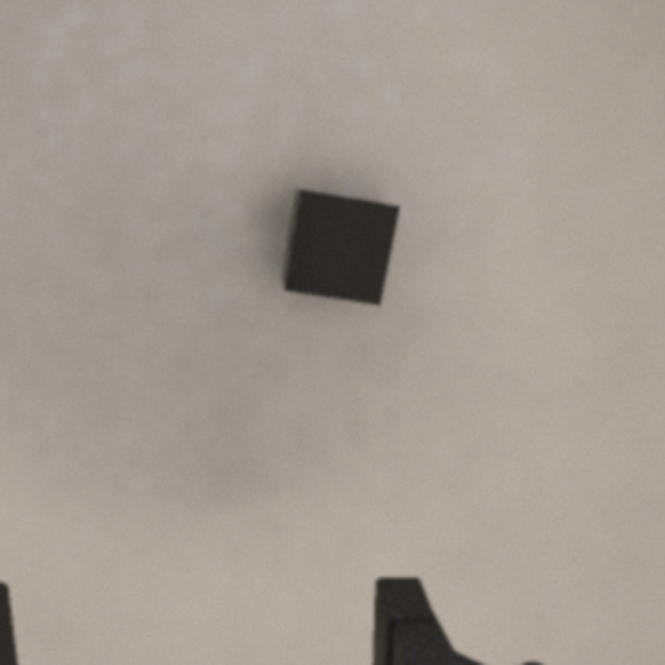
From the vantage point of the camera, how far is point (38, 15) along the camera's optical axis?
206 millimetres

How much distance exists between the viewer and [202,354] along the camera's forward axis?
0.227m

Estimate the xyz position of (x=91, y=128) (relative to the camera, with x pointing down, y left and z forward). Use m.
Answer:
(-0.056, 0.067, 0.212)

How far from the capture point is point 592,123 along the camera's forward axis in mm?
226

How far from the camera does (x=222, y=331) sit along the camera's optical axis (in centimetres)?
22.7

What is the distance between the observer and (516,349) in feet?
0.777

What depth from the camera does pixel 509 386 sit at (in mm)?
239

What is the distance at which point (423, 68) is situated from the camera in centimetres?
21.8

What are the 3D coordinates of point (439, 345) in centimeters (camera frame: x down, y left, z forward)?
(0.5, -3.2, 23.4)

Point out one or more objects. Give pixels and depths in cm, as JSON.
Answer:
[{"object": "block", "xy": [338, 245], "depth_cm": 19.9}]

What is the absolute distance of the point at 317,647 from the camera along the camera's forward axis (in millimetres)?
251
